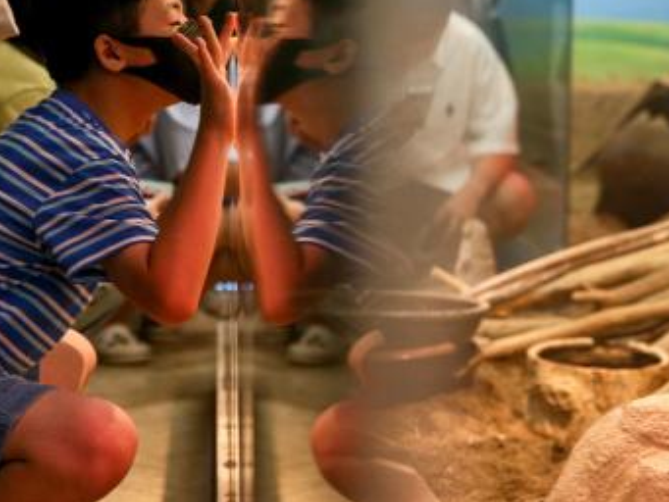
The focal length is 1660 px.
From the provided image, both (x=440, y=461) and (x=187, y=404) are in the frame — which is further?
(x=187, y=404)

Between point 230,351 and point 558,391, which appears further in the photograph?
point 558,391

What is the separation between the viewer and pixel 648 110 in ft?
21.6

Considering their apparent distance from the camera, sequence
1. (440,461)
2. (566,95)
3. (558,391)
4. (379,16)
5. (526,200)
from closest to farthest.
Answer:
1. (379,16)
2. (440,461)
3. (526,200)
4. (566,95)
5. (558,391)

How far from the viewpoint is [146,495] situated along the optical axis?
7.48ft

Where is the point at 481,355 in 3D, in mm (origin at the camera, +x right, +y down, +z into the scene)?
(168, 120, 1884)

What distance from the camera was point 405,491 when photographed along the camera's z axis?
120cm

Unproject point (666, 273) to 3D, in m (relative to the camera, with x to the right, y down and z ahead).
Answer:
(0.80, 0.05, 3.95)

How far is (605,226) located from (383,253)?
4391 mm

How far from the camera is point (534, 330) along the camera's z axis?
2.92 m

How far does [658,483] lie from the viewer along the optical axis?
7.38ft

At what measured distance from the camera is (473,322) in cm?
142

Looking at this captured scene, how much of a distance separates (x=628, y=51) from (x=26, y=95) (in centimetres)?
500

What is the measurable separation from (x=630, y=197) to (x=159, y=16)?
484 centimetres

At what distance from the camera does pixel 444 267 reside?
1.22 m

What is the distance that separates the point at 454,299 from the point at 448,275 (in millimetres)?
52

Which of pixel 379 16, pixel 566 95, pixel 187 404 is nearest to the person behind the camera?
pixel 379 16

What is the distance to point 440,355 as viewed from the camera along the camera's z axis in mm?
1275

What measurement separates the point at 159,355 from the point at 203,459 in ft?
0.72

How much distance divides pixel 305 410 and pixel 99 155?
432 millimetres

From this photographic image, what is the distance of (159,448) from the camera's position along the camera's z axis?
7.53 ft

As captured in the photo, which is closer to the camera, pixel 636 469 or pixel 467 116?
pixel 467 116

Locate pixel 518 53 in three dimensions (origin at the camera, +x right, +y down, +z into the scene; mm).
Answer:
(177, -189, 1582)
